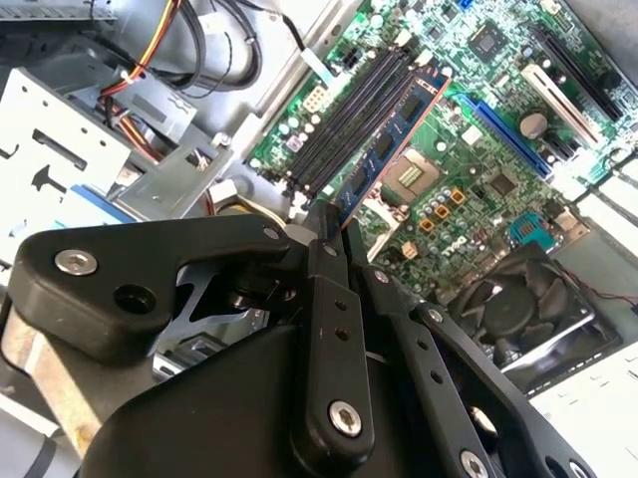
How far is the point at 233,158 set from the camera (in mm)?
351

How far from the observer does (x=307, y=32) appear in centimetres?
30.7

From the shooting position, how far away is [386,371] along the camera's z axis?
0.087 meters

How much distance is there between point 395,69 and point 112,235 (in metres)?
0.272

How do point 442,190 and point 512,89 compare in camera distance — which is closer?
point 512,89

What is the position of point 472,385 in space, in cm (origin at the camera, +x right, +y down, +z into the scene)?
(3.8, 3.7, 9.8)

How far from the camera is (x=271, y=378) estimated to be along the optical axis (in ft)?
0.236

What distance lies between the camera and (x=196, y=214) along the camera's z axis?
13.13 inches

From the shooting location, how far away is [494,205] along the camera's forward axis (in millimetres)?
353

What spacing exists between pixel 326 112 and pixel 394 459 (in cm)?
28.8

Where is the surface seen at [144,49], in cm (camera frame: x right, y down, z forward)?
(-14.1, -15.3, 31.5)

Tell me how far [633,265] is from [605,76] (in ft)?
0.465

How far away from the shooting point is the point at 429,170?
34.0 centimetres

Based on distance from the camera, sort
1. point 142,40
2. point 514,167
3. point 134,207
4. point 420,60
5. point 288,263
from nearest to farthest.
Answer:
point 288,263 → point 134,207 → point 420,60 → point 142,40 → point 514,167

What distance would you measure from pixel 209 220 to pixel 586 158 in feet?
1.125

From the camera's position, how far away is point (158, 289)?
7.3 centimetres

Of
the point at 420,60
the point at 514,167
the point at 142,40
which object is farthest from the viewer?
the point at 514,167

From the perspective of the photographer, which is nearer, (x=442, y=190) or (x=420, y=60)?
(x=420, y=60)

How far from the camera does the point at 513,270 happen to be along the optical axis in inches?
12.25

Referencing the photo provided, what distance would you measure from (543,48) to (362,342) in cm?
30.4

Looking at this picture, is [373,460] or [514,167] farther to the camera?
[514,167]

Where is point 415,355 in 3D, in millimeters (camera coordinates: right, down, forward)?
(21, 25, 85)

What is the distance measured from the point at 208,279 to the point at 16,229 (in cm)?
19.9
